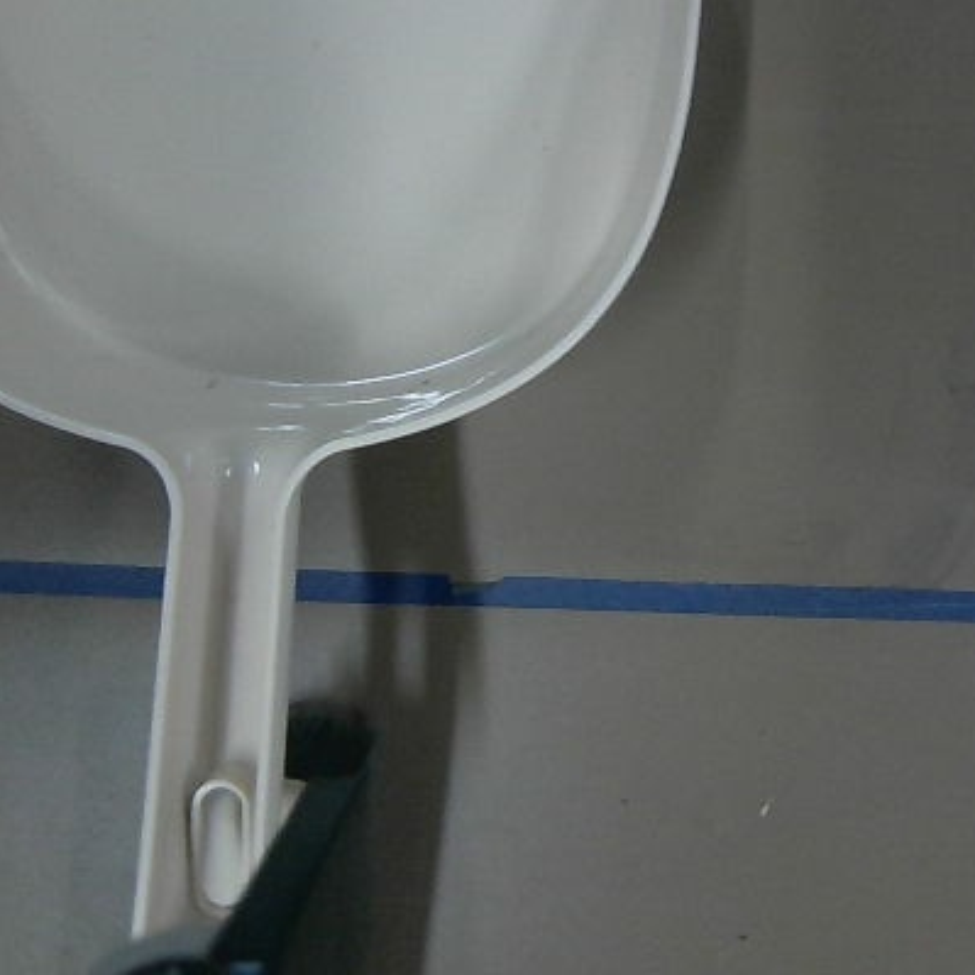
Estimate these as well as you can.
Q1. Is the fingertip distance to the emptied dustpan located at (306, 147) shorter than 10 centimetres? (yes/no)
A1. No.

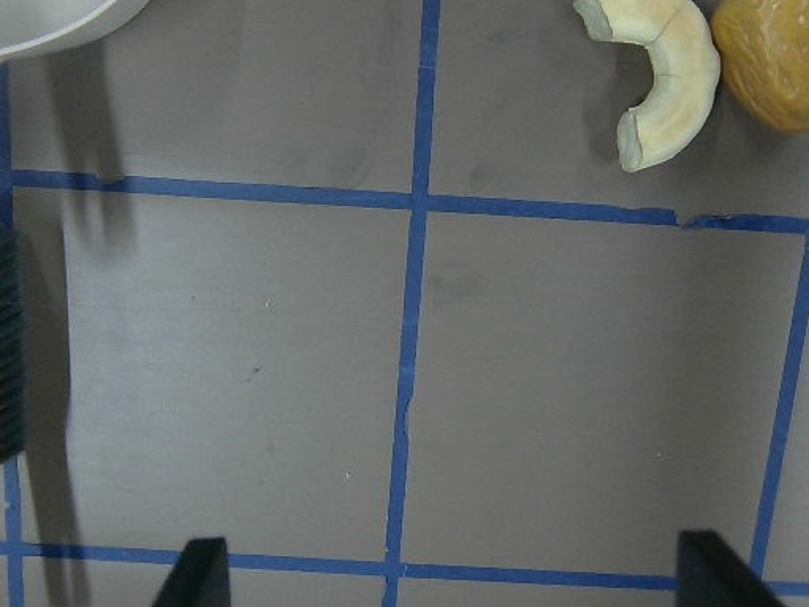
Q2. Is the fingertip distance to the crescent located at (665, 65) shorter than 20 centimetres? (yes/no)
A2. No.

